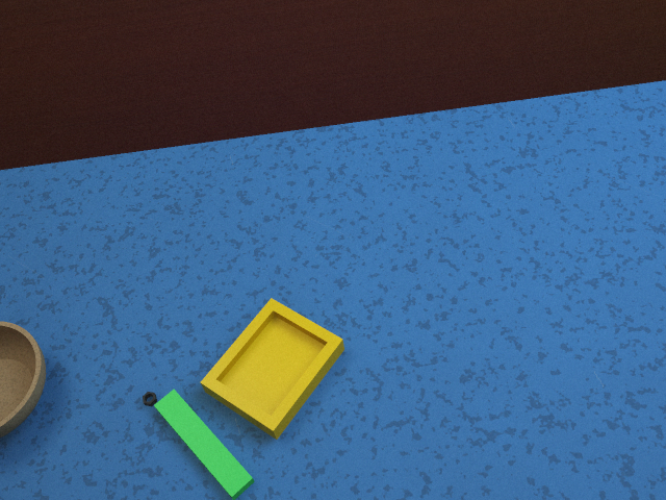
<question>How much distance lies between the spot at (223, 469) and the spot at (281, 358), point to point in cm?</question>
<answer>9.4 cm</answer>
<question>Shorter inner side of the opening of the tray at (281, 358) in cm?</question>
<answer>5.4 cm</answer>
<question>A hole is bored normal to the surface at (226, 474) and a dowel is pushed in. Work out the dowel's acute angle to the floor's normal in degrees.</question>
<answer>0°</answer>
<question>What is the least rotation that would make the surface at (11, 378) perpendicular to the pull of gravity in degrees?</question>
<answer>0°</answer>
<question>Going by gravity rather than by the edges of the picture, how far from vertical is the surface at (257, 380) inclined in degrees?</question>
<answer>90°</answer>
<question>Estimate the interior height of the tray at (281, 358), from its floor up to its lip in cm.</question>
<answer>0.9 cm</answer>
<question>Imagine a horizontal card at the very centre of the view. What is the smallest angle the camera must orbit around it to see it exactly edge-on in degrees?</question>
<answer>54°</answer>
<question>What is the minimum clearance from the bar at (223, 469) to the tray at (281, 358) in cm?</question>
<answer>1.7 cm</answer>
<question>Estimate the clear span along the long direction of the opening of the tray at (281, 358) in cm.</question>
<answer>7.2 cm</answer>
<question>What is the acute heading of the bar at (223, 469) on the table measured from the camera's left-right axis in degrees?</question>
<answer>47°</answer>
